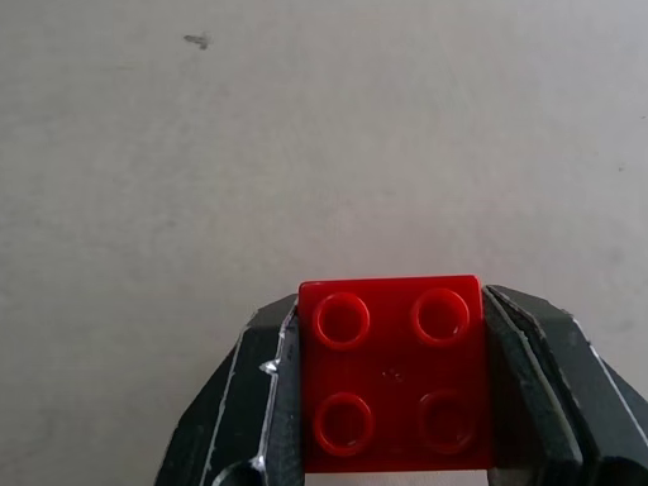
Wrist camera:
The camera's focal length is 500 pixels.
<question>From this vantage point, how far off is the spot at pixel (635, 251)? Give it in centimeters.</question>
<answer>Close to 13.8 centimeters.</answer>
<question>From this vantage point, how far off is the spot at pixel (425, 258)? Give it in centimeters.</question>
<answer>Close to 13.6 centimeters.</answer>
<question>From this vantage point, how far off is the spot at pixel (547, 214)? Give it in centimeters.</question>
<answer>Close to 14.2 centimeters.</answer>
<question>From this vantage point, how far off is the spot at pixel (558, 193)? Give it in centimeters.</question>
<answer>Close to 14.5 centimeters.</answer>
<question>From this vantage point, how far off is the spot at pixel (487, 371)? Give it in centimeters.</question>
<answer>Close to 7.8 centimeters.</answer>
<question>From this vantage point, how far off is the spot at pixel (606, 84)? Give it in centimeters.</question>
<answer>Close to 16.4 centimeters.</answer>
